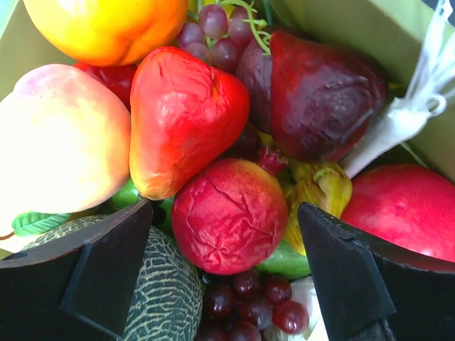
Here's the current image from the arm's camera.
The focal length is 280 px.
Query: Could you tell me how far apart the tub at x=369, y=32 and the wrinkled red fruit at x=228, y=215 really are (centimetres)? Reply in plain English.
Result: As the crow flies, the tub to the wrinkled red fruit at x=228, y=215 is 9.9 cm.
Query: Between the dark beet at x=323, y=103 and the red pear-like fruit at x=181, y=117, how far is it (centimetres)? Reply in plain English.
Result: The straight-line distance between the red pear-like fruit at x=181, y=117 and the dark beet is 6.0 cm.
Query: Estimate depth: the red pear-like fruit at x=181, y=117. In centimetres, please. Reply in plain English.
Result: The photo places the red pear-like fruit at x=181, y=117 at a depth of 11.8 cm.
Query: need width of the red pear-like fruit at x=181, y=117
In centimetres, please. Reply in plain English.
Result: Width-wise, the red pear-like fruit at x=181, y=117 comes in at 4.8 cm.
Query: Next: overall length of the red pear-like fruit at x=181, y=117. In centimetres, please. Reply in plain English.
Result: End to end, the red pear-like fruit at x=181, y=117 spans about 6.9 cm.
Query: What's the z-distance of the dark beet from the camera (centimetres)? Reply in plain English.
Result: The estimated depth of the dark beet from the camera is 11.4 cm.
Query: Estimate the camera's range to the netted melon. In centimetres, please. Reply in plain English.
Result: From the viewpoint of this photo, the netted melon is 13.7 cm away.
